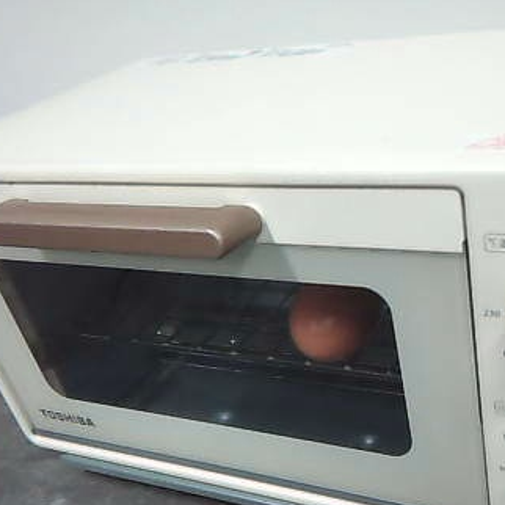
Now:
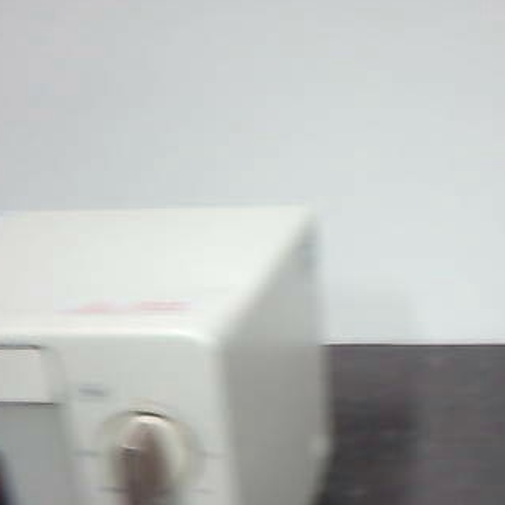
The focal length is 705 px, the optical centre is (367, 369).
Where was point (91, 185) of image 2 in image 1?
[407, 22]
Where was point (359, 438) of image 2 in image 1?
out of view
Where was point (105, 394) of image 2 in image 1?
out of view
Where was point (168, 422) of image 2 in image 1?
out of view
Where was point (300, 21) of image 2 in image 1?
out of view
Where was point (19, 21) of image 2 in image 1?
out of view
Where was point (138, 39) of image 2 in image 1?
out of view
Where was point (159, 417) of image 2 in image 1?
out of view
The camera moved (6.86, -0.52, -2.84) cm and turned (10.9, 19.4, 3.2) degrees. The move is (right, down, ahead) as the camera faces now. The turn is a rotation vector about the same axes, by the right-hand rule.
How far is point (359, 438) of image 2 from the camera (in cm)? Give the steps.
Same point in image 1: out of view, so can't triangulate
Depth ≈ 58.6 cm
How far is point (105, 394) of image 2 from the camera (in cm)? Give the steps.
Same point in image 1: out of view, so can't triangulate
Depth ≈ 26.9 cm
